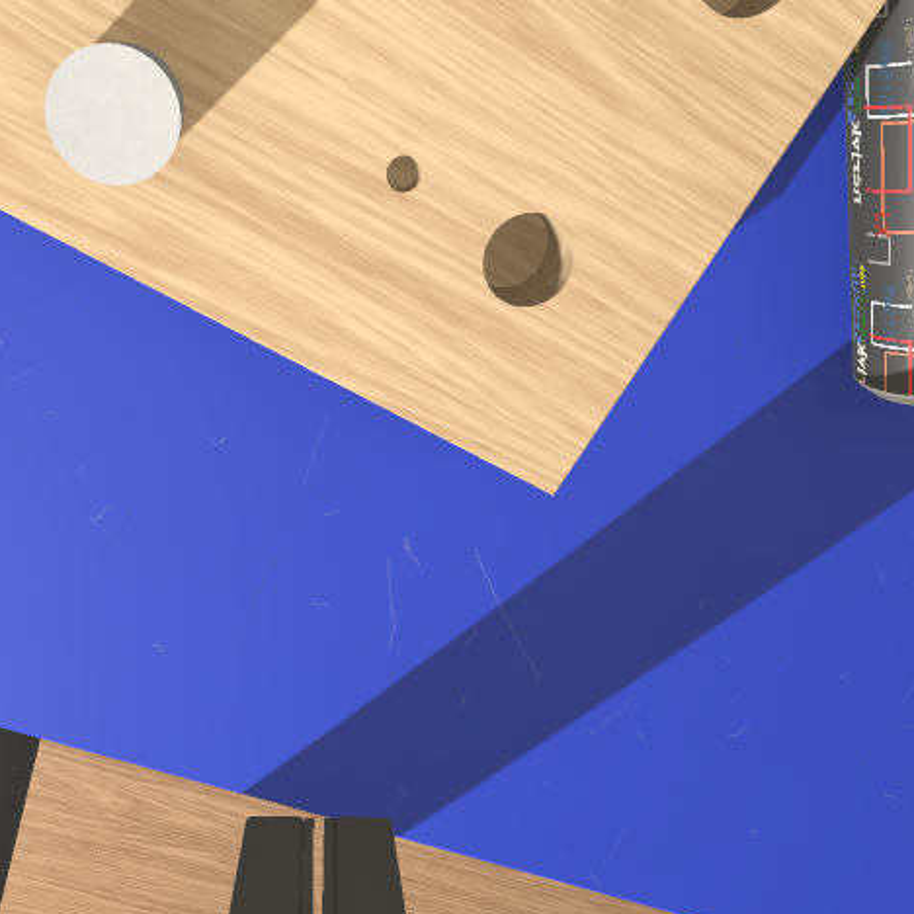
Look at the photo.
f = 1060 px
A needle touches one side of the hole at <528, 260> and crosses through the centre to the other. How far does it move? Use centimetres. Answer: 2.3 centimeters
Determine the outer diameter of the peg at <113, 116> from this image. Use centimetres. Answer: 2.6 centimeters
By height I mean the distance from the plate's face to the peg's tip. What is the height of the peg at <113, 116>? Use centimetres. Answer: 3.1 centimeters
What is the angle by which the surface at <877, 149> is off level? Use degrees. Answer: 74°
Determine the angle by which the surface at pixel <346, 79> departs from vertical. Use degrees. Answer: 90°
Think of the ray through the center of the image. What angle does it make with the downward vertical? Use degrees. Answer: 25°
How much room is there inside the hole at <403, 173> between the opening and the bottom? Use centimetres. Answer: 0.6 centimeters
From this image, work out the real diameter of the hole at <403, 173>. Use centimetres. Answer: 0.8 centimeters
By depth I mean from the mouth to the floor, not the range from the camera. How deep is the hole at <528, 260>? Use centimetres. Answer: 2.3 centimeters
